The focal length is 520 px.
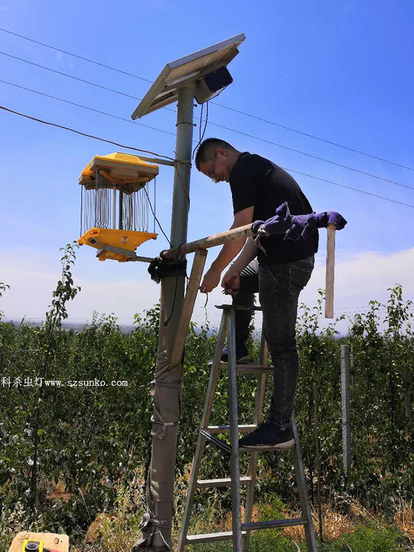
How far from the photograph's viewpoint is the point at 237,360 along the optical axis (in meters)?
3.30

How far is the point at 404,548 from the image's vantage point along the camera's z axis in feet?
12.5

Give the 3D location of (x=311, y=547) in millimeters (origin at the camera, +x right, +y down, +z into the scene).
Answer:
(522, 1359, 2625)

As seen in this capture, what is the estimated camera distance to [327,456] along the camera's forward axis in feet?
18.9

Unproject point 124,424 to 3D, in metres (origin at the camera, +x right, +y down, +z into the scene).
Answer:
(-0.88, 1.58, 5.55)

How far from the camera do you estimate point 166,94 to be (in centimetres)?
304

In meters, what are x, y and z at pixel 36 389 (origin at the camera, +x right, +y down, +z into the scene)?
(-1.56, 1.04, 4.76)

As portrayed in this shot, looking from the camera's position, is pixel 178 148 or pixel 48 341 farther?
pixel 48 341

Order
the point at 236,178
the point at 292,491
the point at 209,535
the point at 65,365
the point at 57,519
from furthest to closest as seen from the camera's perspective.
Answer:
the point at 65,365
the point at 292,491
the point at 57,519
the point at 209,535
the point at 236,178

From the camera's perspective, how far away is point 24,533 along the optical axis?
8.90ft

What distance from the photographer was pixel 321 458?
5760mm

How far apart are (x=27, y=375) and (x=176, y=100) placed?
14.3 ft

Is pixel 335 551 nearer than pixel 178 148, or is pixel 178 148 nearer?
pixel 178 148

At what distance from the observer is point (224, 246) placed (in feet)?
8.36

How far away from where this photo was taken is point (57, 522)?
444 cm

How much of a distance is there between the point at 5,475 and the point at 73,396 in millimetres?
2674

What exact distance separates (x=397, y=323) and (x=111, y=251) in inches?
161

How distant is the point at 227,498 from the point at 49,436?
1841mm

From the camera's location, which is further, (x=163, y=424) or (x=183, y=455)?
(x=183, y=455)

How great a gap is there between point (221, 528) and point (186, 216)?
289cm

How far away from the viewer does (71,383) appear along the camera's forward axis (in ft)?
24.0

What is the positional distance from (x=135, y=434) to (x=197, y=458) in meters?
2.39

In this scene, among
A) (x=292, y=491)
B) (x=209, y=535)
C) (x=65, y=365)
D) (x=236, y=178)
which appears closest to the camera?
(x=236, y=178)
